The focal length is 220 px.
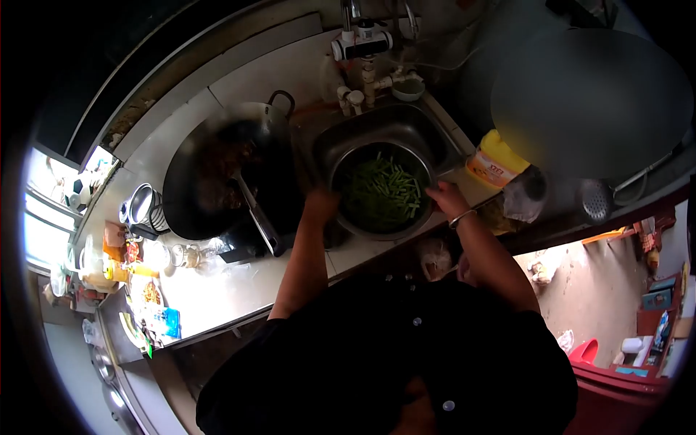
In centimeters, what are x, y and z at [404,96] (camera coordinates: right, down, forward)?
(14.4, -47.0, 71.2)

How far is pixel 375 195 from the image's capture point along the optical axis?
21.89 inches

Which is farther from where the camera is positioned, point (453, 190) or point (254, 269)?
point (254, 269)

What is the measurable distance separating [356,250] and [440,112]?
60.1 cm

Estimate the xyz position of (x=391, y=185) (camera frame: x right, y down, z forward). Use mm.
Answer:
(65, -100, 559)

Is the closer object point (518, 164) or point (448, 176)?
point (518, 164)

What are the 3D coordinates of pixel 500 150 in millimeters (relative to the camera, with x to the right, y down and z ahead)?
(353, -195, 485)

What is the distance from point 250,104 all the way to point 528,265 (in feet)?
6.20

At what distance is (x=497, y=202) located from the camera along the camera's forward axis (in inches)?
28.22

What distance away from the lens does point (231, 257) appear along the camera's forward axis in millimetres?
568

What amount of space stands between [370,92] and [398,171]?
328mm

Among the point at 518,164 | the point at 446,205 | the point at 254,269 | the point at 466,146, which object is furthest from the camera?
the point at 466,146

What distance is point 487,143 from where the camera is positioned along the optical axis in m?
0.50

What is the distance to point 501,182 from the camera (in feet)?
1.92

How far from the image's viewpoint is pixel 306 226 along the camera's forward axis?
1.393 ft

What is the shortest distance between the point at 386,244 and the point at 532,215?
589 millimetres

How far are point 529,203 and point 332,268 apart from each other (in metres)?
0.71

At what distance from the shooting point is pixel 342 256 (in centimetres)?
61.4

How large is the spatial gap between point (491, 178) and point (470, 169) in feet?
0.24

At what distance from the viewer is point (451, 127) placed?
0.72 m

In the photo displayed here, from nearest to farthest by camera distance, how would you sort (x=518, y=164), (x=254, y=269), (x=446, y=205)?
(x=446, y=205), (x=518, y=164), (x=254, y=269)

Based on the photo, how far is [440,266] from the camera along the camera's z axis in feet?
4.05
